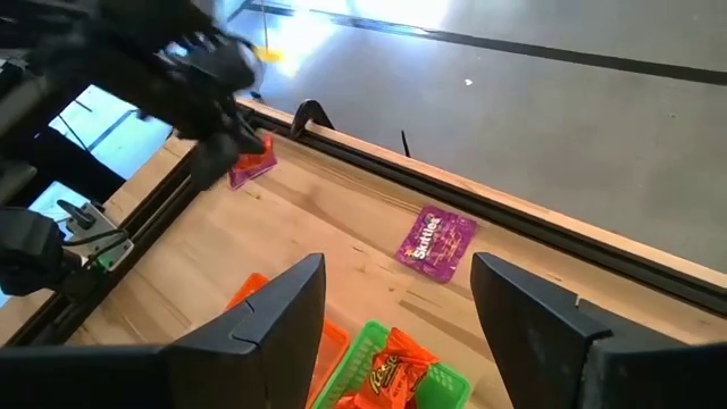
(1) If you read the image row by row starting at the bottom edge, which of the orange-red packet near <402, 362> or the purple candy packet near <433, 248> comes up first?
Solution: the orange-red packet
(2) Plotting raw top-origin pixel (x, y) centers on a standard y-up chart, which point sits nearer the chart's top, the orange-red packet near <402, 362> or the purple candy packet near <433, 248>?
Solution: the orange-red packet
